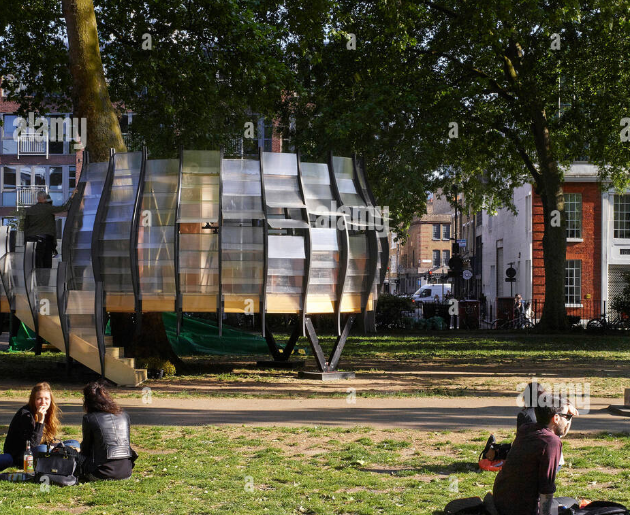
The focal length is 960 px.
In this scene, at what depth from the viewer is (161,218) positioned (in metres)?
19.4

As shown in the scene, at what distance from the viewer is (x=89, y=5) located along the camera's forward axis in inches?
832

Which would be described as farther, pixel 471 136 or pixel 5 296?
pixel 471 136

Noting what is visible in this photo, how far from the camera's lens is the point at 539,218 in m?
50.5

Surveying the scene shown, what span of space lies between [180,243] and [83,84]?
4.40 meters

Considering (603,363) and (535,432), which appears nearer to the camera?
(535,432)

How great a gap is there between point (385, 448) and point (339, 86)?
72.0 feet

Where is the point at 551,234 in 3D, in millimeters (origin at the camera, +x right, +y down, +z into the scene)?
(8779, -860, 35464)

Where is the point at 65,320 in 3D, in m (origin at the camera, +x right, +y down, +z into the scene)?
(-4.78, 1.21, 18.66)

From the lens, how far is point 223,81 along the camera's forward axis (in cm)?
3342

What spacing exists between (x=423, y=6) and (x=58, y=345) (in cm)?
1812

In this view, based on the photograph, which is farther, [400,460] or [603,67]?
[603,67]

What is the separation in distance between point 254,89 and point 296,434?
808 inches

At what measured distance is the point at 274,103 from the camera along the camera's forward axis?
3254 cm

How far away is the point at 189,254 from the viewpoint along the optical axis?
19.2 m

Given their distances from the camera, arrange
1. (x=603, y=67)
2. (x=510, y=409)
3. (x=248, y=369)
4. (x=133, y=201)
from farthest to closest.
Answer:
(x=603, y=67)
(x=248, y=369)
(x=133, y=201)
(x=510, y=409)

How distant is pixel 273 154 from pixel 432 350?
37.6 ft

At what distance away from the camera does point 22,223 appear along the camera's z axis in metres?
21.9

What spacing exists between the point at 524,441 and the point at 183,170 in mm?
12986

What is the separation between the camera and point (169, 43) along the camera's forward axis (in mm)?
32070

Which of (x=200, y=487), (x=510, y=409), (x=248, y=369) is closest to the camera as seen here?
(x=200, y=487)

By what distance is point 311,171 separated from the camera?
810 inches

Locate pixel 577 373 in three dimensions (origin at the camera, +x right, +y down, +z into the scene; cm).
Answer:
(605, 268, 2196)
